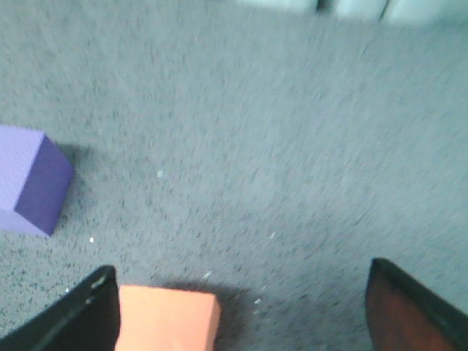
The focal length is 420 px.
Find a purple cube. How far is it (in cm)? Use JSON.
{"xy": [11, 189], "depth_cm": 28.6}
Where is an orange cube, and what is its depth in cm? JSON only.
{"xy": [165, 338], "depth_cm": 24.8}
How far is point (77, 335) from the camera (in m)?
0.09
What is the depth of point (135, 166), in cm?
36.2
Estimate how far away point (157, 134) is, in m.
0.38
